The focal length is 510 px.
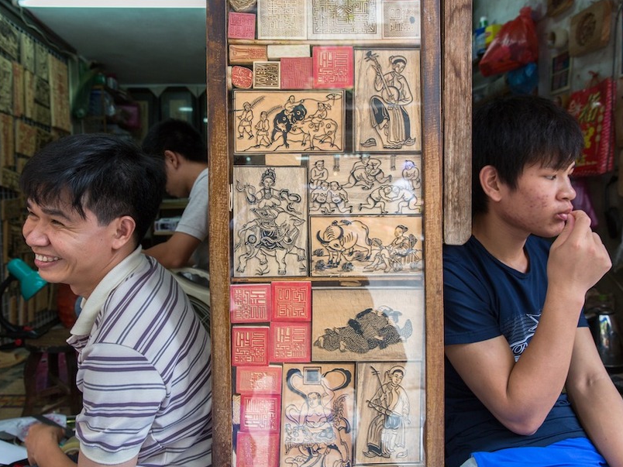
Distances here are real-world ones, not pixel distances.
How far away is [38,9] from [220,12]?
3950 mm

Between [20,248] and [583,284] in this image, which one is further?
[20,248]

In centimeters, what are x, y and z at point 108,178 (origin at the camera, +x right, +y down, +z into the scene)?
(-48, -13, 121)

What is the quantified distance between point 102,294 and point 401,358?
2.27 feet

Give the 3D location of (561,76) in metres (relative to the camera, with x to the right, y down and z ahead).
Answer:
(1.77, -1.11, 3.67)

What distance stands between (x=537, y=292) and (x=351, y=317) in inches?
22.8

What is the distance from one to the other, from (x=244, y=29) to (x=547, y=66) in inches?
135

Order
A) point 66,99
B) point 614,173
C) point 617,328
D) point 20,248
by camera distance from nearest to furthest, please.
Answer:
point 617,328, point 614,173, point 20,248, point 66,99

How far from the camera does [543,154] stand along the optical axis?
4.09 ft

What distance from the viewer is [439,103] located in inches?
43.4

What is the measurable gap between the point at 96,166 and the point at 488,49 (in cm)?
324

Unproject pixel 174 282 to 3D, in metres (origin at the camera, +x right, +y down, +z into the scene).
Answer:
(-0.35, 0.12, 1.29)

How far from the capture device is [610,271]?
10.7 feet

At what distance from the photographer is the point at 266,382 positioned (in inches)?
43.6

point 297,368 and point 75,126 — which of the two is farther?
point 75,126

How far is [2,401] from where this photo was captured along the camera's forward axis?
3.18 m

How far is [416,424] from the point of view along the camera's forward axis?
1.12m

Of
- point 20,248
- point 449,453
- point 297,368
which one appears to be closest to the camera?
point 297,368

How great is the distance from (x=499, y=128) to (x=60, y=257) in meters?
1.11

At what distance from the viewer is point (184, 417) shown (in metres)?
1.17

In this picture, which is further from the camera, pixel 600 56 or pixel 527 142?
pixel 600 56

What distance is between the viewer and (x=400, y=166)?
1111mm

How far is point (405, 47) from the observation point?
1106 millimetres
